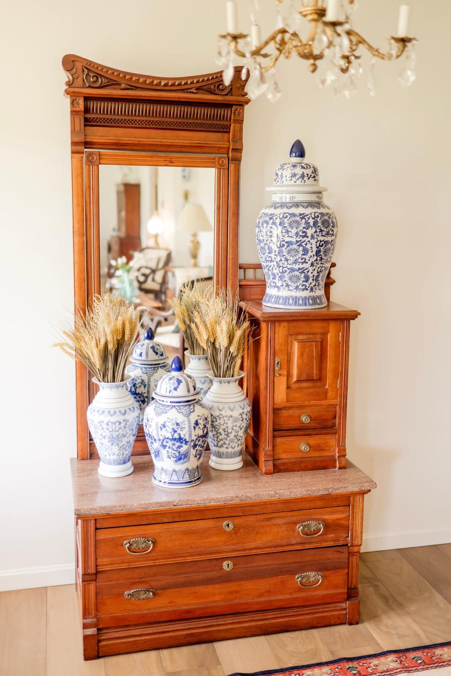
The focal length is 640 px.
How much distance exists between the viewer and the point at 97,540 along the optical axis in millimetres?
2193

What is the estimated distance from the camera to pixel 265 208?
8.17 ft

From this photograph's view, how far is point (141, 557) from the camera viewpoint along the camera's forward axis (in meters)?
2.24

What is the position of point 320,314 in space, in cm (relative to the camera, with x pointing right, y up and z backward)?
(35, 9, -237)

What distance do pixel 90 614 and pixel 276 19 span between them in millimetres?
2323

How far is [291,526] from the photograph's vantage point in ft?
7.77

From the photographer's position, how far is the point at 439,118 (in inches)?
110

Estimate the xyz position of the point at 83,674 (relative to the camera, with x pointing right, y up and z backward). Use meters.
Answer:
(-0.48, -1.14, -2.18)

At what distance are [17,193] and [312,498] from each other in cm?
159

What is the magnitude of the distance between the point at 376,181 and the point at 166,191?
0.94 m

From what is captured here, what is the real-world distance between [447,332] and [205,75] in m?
1.58

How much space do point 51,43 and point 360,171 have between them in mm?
1329

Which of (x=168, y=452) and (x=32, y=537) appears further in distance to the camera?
(x=32, y=537)

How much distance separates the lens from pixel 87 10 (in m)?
2.38

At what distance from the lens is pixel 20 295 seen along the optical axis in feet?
8.23

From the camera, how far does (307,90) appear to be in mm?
2637

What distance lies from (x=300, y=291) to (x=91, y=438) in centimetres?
102

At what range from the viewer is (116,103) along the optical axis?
7.84 ft

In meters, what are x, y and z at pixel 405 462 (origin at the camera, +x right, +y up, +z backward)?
(0.86, -0.59, -3.07)
